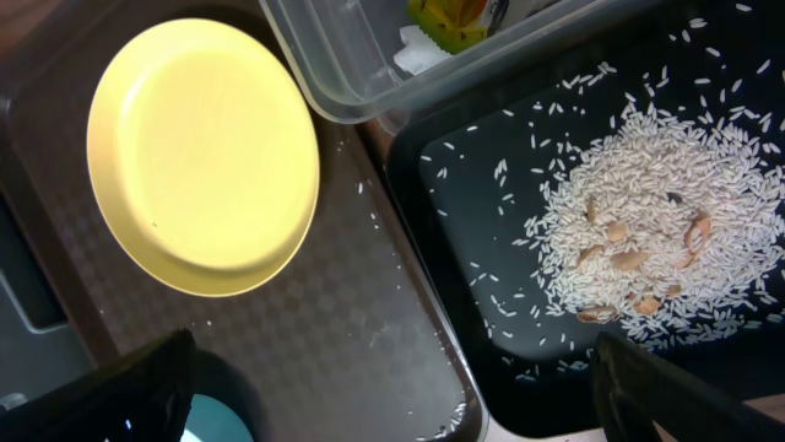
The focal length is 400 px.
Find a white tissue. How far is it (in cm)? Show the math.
Pixel: (417, 52)
Opposite edges: (402, 70), (429, 38)
Span in pixels = sqrt((429 - 402)**2 + (70 - 38)**2) = 42 px
Actual span ~ 2.0 cm
Depth = focal length * actual span / span in pixels = 400 * 2.0 / 42 = 19.0 cm
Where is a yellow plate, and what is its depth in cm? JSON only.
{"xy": [201, 155], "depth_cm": 28.5}
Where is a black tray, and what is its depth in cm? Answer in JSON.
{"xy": [492, 221], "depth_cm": 24.2}
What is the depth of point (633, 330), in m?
0.230
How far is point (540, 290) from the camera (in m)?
0.241
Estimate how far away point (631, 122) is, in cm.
21.3
